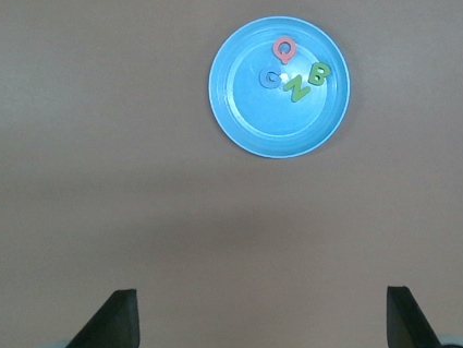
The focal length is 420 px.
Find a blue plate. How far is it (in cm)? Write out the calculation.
Position in the image: (279, 85)
Opposite edges: (279, 16), (279, 157)
Span in the image = 157 − 16 = 141 px
True span ≈ 19.7 cm
Distance from the camera = focal length × true span / span in the image = 420 × 19.7 / 141 = 58.7 cm
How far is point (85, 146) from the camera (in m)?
0.629
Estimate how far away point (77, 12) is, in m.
0.613
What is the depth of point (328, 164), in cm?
62.3
